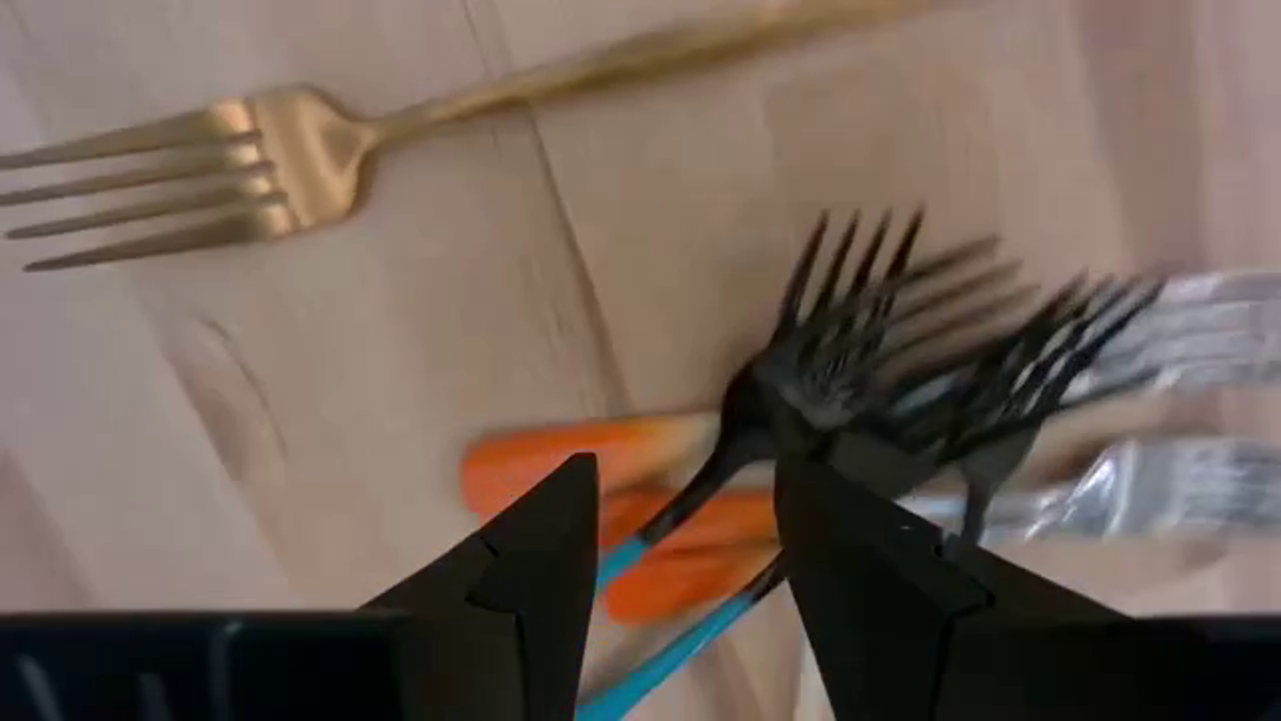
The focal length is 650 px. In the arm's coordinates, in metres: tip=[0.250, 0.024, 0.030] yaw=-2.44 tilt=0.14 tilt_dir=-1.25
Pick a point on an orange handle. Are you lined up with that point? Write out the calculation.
Orange handle: pixel (643, 447)
Where the gripper would land: (672, 403)
Offset right in the image ≈ -0.008 m
Offset up in the image ≈ -0.011 m
Image right, in the arm's axes = (cos(yaw), sin(yaw)) = (cos(-2.44), sin(-2.44)) = (-0.764, -0.645)
Image up, in the arm's axes = (-sin(yaw), cos(yaw)) = (0.645, -0.764)
Move = offset right · image right + offset up · image up = -0.008 · (-0.764, -0.645) + (-0.011) · (0.645, -0.764) = (-0.001, 0.014) m
Target = tip + move = (0.250, 0.024) + (-0.001, 0.014) = (0.249, 0.038) m
Length of the move = √((-0.001)² + 0.014²) = 0.014 m
Lined up (within 0.02 m)? 0.014 < 0.02, so yes
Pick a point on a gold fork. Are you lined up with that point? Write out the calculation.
Gold fork: pixel (277, 149)
Where the gripper would land: (672, 403)
Offset right in the image ≈ -0.081 m
Offset up in the image ≈ 0.055 m
Image right, in the arm's axes = (cos(yaw), sin(yaw)) = (cos(-2.44), sin(-2.44)) = (-0.764, -0.645)
Image up, in the arm's axes = (-sin(yaw), cos(yaw)) = (0.645, -0.764)
Move = offset right · image right + offset up · image up = -0.081 · (-0.764, -0.645) + 0.055 · (0.645, -0.764) = (0.097, 0.010) m
Target = tip + move = (0.250, 0.024) + (0.097, 0.010) = (0.347, 0.034) m
Length of the move = √(0.097² + 0.010²) = 0.098 m
Lined up (within 0.02 m)? 0.098 ≥ 0.02, so no
